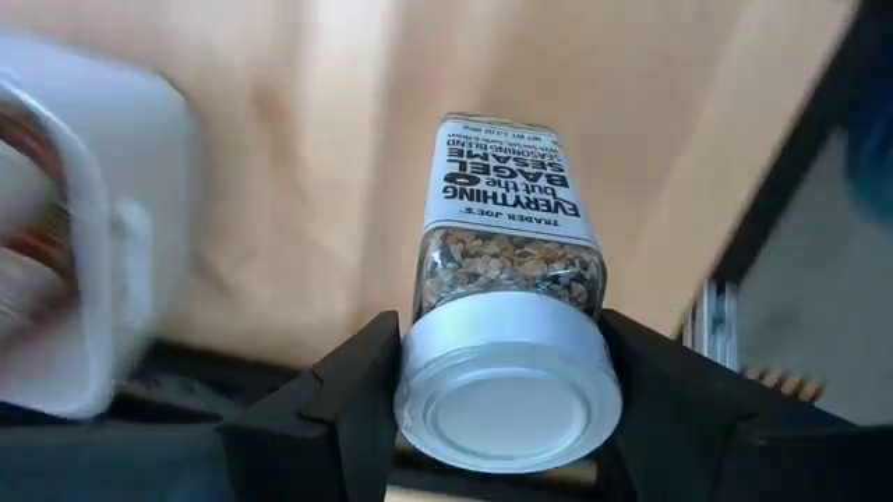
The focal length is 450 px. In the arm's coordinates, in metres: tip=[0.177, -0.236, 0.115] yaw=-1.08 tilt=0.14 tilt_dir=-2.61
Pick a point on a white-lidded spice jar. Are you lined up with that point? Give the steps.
White-lidded spice jar: at (505, 239)
Spot straight below the gripper: (492, 334)
Error right in the image: about 0.002 m
Error up in the image: about 0.027 m
Image right, in the arm's axes = (cos(yaw), sin(yaw)) = (cos(-1.08), sin(-1.08)) = (0.471, -0.882)
Image up, in the arm's axes = (-sin(yaw), cos(yaw)) = (0.882, 0.471)
Move = error right * image right + error up * image up = 0.002 * (0.471, -0.882) + 0.027 * (0.882, 0.471) = (0.025, 0.011) m
Target = tip + move = (0.177, -0.236) + (0.025, 0.011) = (0.202, -0.225) m
Distance to move = sqrt(0.025^2 + 0.011^2) = 0.027 m
Lined up (within 0.02 m)? 0.027 >= 0.02, so no
